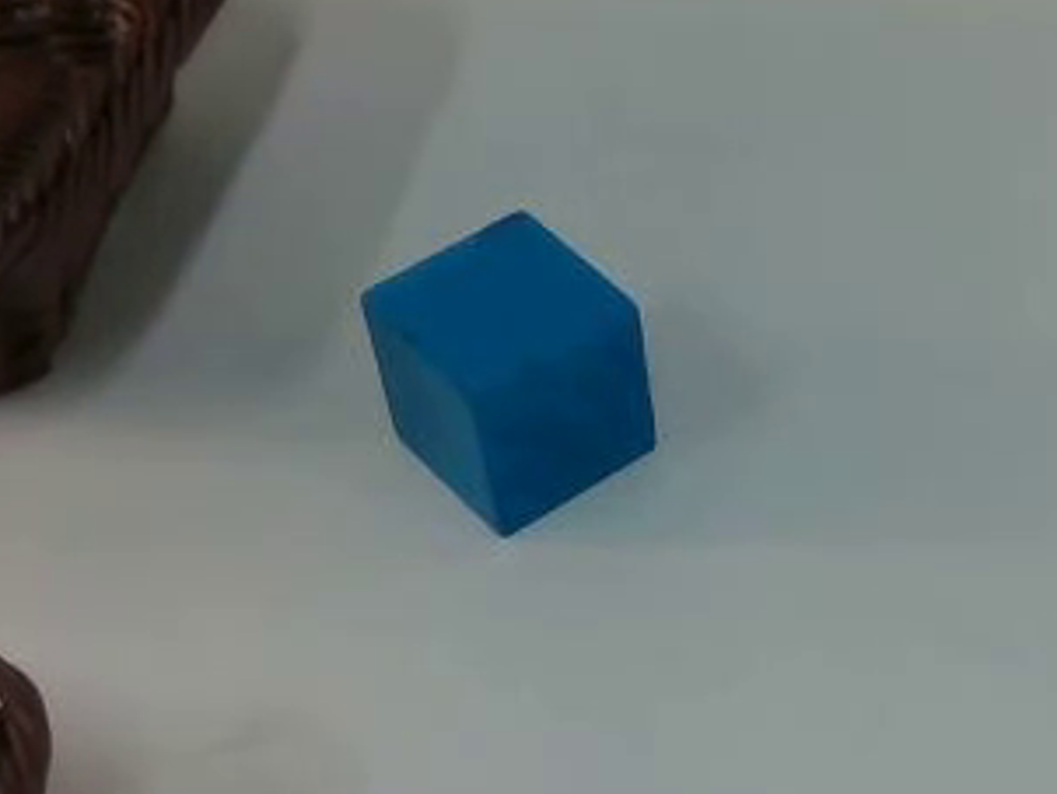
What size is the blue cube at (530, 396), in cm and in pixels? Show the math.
Real span ≈ 6.7 cm
Edge pixels: (451, 245), (579, 490)
Apparent span = √((579 − 451)² + (490 − 245)²) = 276 px
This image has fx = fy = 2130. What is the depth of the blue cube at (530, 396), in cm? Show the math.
Distance = focal length × real span ÷ apparent span = 2130 × 6.7 ÷ 276 = 51.7 cm
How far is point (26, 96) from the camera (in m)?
0.63
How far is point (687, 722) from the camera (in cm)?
48.6
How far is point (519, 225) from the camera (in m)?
0.53
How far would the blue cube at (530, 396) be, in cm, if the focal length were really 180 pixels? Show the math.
Distance = focal length × real span ÷ apparent span = 180 × 6.7 ÷ 276 = 4.4 cm
